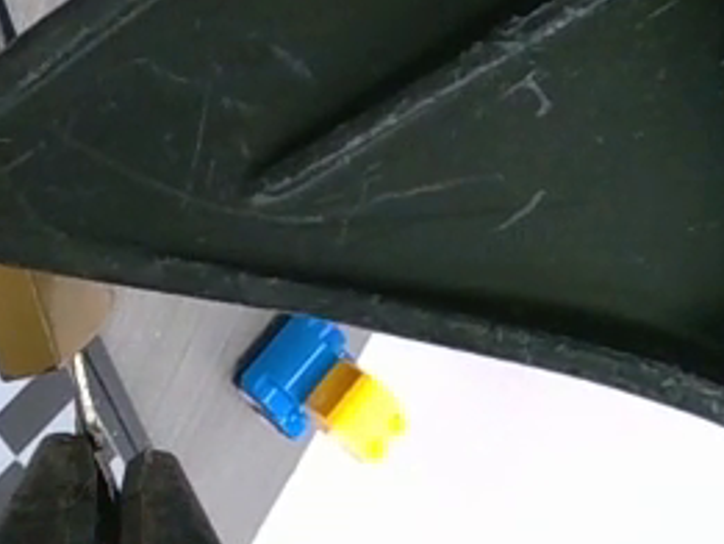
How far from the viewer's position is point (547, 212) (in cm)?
11.2

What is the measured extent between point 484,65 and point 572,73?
10mm

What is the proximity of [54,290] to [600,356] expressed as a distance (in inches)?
2.23

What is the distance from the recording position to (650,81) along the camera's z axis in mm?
108

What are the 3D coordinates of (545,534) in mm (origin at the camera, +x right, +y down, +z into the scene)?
(110, 164, 775)

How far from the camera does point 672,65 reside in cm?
10.7

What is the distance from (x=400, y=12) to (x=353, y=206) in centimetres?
1.8

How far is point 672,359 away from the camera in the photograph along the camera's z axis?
111 mm

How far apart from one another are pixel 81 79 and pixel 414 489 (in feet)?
2.377

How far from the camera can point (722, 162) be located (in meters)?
0.110

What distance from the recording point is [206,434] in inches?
25.37

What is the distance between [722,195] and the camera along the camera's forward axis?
0.111 metres

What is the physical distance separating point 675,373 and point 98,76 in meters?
0.057

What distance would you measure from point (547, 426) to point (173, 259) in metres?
0.672

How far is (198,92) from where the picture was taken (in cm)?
10.9

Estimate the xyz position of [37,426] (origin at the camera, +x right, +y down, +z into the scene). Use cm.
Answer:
(-12.1, 5.8, 43.4)

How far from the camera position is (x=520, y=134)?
0.360 feet

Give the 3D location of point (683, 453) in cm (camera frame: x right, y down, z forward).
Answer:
(18.0, 10.6, 73.2)
